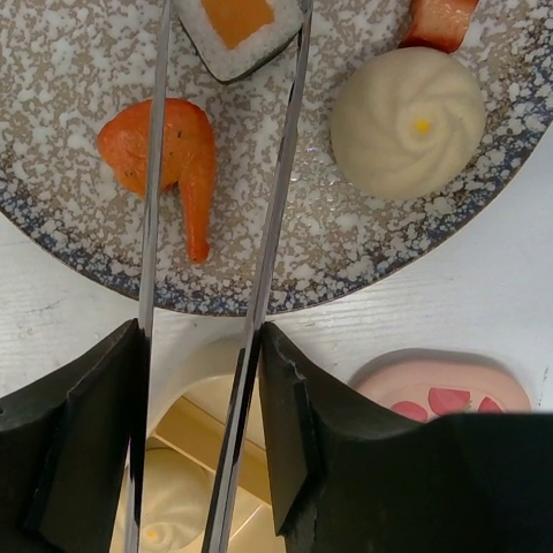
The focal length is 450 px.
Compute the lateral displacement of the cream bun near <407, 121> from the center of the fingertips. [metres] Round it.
Right by 0.07 m.
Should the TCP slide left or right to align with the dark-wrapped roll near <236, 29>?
Right.
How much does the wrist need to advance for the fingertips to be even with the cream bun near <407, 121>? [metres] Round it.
0.07 m.
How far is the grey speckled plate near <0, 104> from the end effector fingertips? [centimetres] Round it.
14 cm.
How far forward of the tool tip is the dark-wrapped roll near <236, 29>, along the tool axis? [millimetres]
105 mm.
